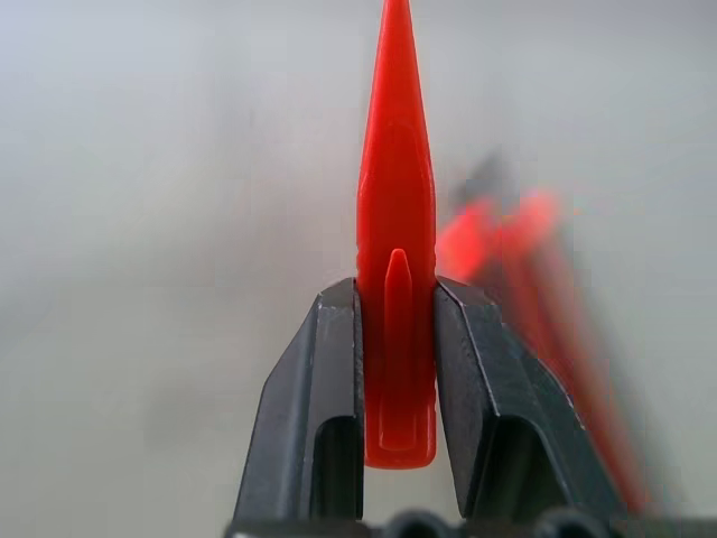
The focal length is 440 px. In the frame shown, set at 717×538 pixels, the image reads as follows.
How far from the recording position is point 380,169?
0.087 metres

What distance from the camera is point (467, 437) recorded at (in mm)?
67

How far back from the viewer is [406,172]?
8.7 cm

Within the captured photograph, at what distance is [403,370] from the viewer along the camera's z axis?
88 mm

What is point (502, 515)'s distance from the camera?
2.45 inches

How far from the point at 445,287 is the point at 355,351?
0.026 meters

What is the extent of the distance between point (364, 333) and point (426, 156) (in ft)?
0.124

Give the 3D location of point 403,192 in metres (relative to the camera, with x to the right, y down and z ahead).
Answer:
(0.009, -0.015, 0.087)

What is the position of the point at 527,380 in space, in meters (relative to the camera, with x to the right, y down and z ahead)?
(0.024, 0.016, 0.064)

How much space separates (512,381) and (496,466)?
12mm

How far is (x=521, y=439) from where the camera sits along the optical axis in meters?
0.060

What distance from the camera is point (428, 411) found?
89 mm

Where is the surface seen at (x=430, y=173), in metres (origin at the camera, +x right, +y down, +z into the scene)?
(0.015, -0.020, 0.090)

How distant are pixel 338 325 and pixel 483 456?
1.17 inches

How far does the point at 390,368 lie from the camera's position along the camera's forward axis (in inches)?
3.44

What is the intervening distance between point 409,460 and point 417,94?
75 millimetres

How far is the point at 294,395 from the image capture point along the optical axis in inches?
2.50
